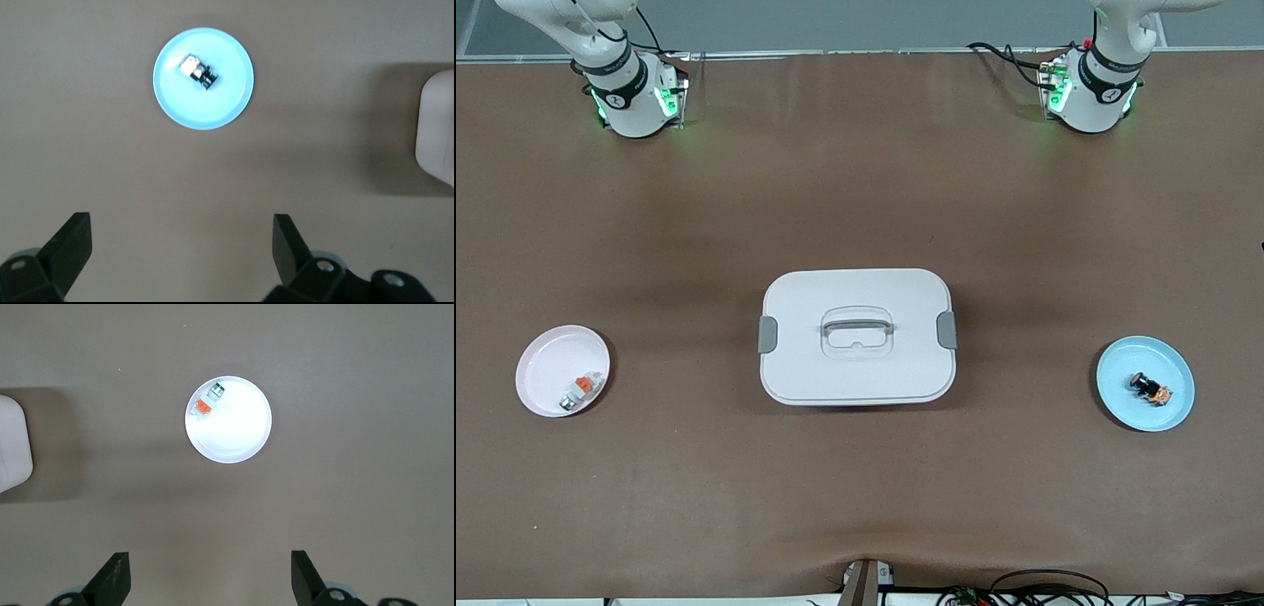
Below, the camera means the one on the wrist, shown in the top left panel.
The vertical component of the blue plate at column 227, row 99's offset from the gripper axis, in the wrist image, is 5.3cm up.
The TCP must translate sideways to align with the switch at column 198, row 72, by 0.6cm to the right.
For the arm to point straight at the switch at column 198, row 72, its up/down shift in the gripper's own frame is 10.4cm up.
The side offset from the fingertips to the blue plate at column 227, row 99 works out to 5.8cm to the right.
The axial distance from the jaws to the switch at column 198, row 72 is 41.5cm.
